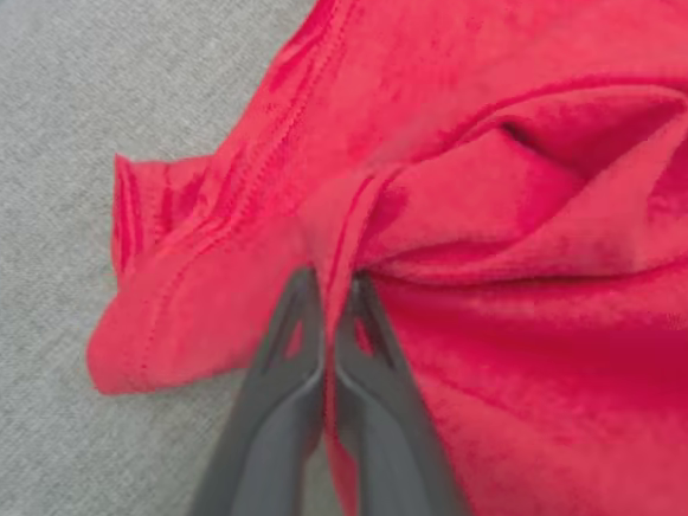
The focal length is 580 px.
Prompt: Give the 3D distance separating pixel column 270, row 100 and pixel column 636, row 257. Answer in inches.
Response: About 4.0 inches

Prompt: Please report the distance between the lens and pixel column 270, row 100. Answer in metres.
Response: About 0.164 metres

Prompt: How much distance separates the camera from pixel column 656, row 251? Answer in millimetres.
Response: About 135 millimetres

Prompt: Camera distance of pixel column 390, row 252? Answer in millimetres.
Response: About 127 millimetres

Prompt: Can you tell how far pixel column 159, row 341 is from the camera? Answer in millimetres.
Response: About 145 millimetres

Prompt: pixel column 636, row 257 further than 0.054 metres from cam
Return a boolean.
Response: True

